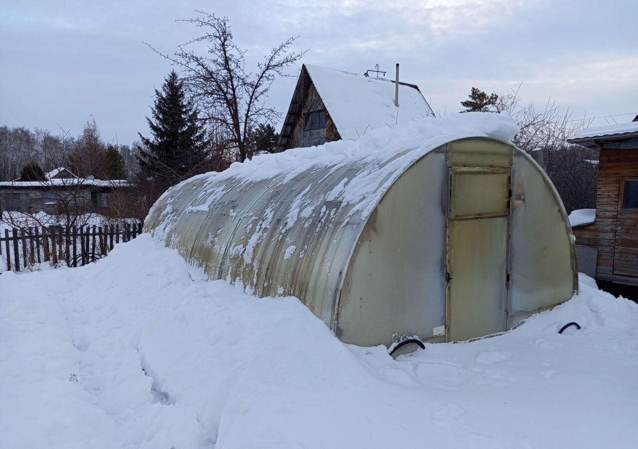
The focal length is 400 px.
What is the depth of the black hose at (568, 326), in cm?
537.1
